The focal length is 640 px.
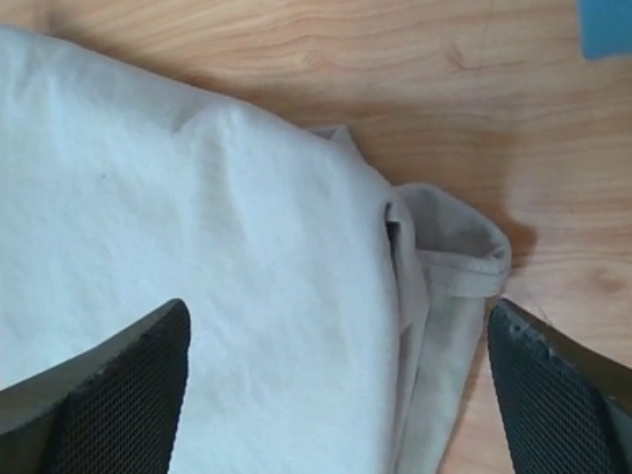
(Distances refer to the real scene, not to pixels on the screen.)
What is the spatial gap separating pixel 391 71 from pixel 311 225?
0.190 feet

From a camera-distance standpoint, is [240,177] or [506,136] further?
[240,177]

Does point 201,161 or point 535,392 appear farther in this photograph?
point 201,161

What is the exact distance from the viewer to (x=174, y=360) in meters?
0.138

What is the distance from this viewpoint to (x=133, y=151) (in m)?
0.255

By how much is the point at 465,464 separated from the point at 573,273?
0.290 ft

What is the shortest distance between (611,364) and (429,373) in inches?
5.29

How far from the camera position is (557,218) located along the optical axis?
0.193 metres

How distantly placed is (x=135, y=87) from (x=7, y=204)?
10.2cm

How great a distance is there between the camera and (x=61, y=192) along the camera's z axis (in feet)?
0.943

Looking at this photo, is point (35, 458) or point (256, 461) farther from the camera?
point (256, 461)

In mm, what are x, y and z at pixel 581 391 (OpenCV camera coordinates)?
(39, 23, 92)

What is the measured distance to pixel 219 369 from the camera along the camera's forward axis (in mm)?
256

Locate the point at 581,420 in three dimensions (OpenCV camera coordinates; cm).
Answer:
(3.9, 2.7, 9.2)

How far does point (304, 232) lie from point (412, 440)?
0.315 feet

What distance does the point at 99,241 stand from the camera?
28.2cm

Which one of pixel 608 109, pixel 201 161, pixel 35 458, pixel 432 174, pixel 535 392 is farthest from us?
pixel 201 161

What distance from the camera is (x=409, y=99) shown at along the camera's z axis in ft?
0.689

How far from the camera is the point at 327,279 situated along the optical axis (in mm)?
212

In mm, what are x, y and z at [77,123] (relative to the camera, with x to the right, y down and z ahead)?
(-99, -47, 269)

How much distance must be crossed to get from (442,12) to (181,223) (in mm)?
125

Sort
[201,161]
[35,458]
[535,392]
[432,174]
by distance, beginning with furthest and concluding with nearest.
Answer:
[201,161], [432,174], [535,392], [35,458]

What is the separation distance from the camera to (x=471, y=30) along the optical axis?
0.631 feet
